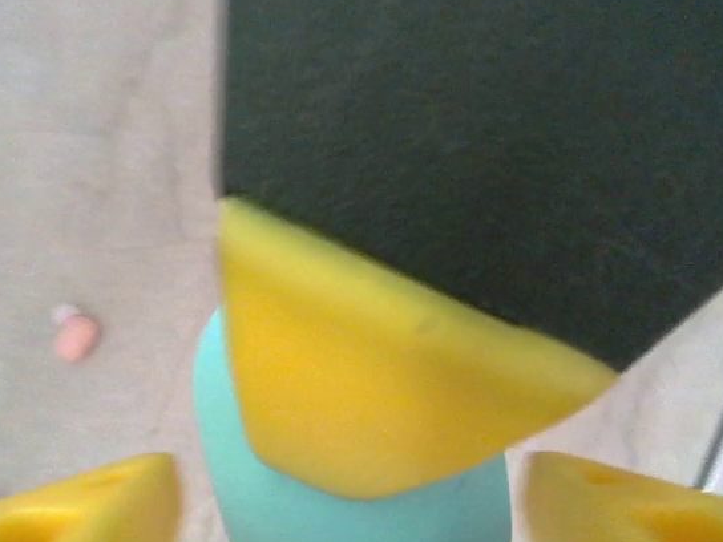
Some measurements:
Find the distance between the surface at <128, 478> and the camera. No need to be exact. Write numbers in words.
=> Eight centimetres
Between the surface at <635, 457> and the pink earbud at <73, 336>, which is at greater depth?
=> The surface at <635, 457>
Can you tell if the surface at <27, 83> is closer to the camera than the teal case at <355, 536>? Return a boolean.
=> False
10 centimetres: is the surface at <182, 92> farther than that from the camera? Return a boolean.
=> True
How much is the distance from the pink earbud at <73, 336> to the teal case at <355, 536>? No need to be exact. Write numbers in words.
=> Twenty-one centimetres
How far back from the lens is the surface at <569, 540>? No need to be exact. Write numbers in words.
=> Eight centimetres
how far away is the surface at <206, 380> from the camera in this shot
No need to be exact. Write numbers in words.
=> Seven centimetres
In this picture, how far from the camera is the surface at <230, 424>? No need to be exact. Write numbers in words.
=> Seven centimetres
